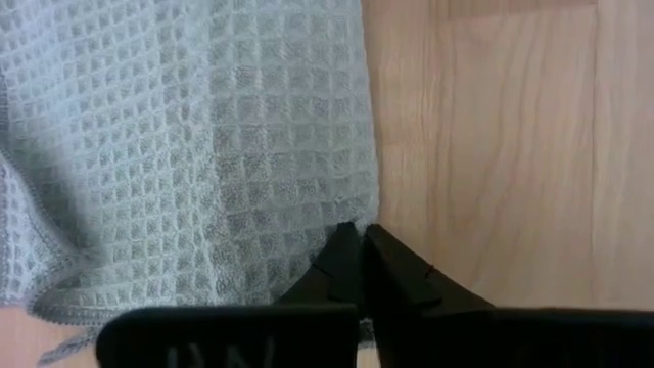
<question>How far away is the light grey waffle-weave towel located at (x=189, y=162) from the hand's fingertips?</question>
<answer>Looks like 6.0 cm.</answer>
